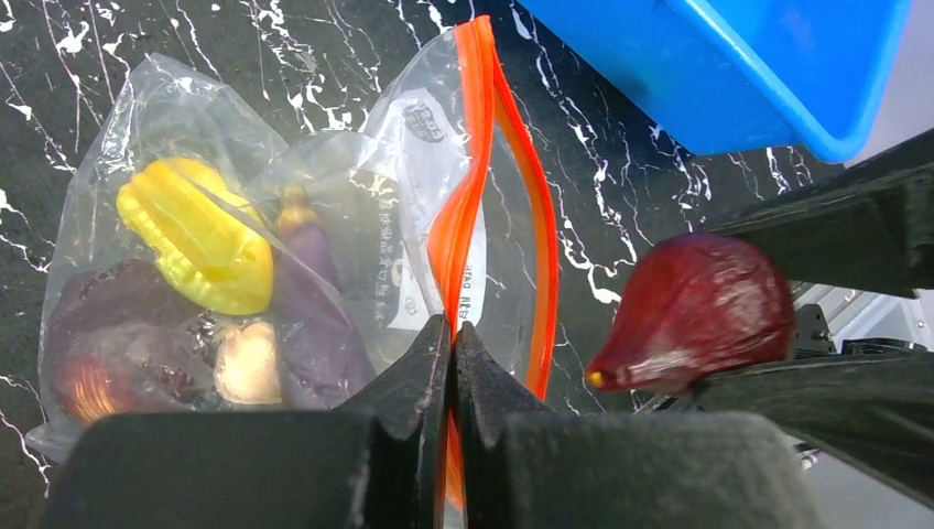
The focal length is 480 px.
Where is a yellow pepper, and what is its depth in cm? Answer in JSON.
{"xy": [212, 252], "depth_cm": 26.8}
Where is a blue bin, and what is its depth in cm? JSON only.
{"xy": [753, 74], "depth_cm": 30.9}
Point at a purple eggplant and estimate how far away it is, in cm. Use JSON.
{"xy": [325, 366], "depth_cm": 28.0}
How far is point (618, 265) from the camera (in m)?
0.413
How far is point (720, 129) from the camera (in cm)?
38.9
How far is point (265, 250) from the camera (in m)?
0.274
